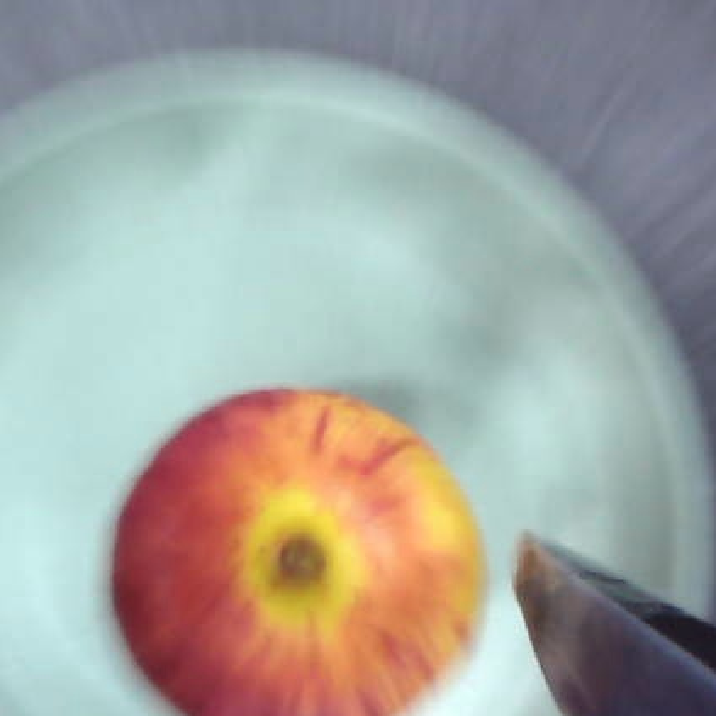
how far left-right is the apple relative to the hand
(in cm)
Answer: 0.6 cm right
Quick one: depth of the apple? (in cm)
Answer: Approx. 11.6 cm
